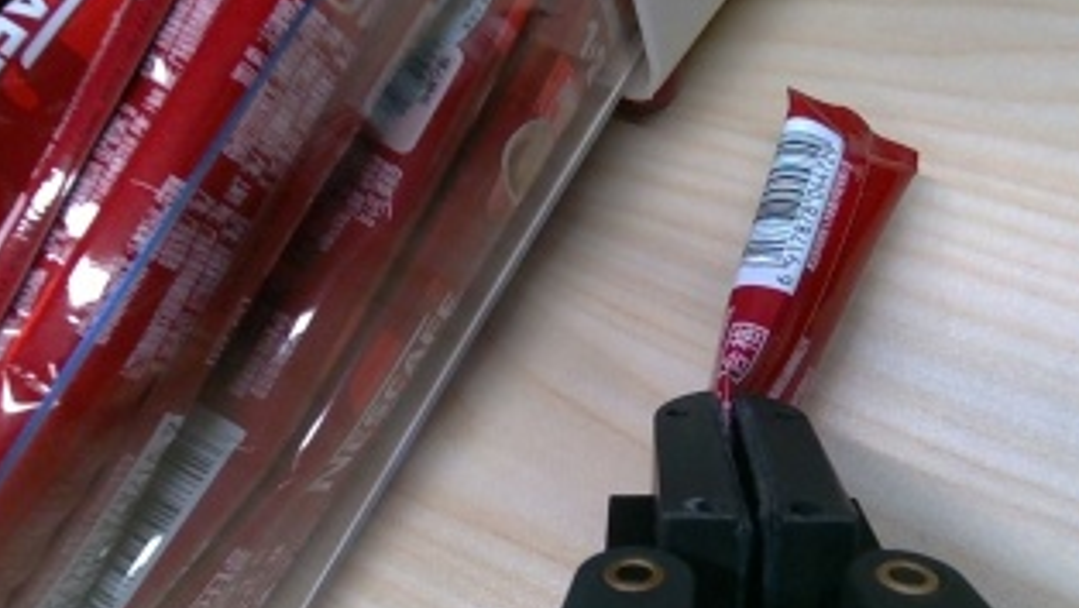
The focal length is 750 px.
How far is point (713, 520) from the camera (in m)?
0.077
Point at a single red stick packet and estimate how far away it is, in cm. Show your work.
Position in the image: (805, 228)
Opposite edges: (750, 238), (858, 270)
Apparent span = sqrt((858 - 750)^2 + (270 - 238)^2) = 113 px
Actual span ≈ 1.7 cm
Depth = focal length * actual span / apparent span = 750 * 1.7 / 113 = 11.3 cm
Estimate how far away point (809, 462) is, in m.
0.086
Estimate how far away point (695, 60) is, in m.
0.166
